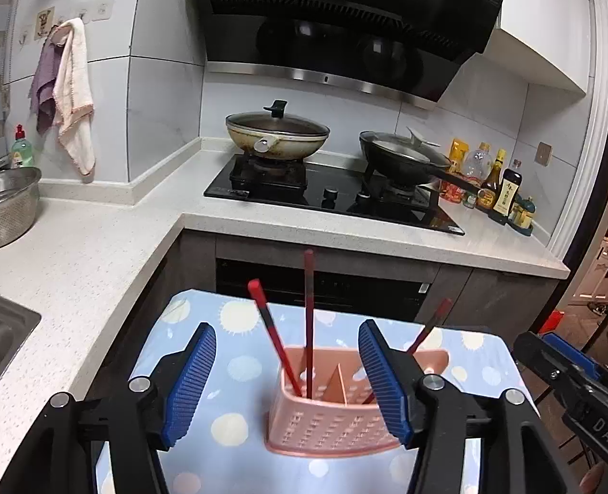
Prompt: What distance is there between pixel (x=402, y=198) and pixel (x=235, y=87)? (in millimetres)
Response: Straight line: 743 mm.

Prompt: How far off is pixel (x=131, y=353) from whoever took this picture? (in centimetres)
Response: Maybe 38.8 cm.

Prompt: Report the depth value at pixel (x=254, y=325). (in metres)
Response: I'd say 0.449 m.

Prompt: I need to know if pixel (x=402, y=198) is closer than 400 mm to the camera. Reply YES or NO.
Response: NO

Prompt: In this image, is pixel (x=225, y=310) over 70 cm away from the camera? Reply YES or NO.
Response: NO

